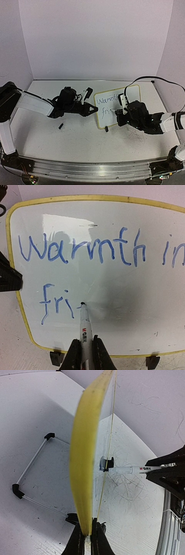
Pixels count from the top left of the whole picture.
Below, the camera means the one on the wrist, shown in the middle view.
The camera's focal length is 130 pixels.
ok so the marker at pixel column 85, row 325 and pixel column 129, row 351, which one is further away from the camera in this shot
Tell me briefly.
Farther: pixel column 129, row 351
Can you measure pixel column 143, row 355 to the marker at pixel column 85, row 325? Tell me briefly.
About 0.139 meters.
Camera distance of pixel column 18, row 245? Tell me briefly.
Looks like 0.126 meters.
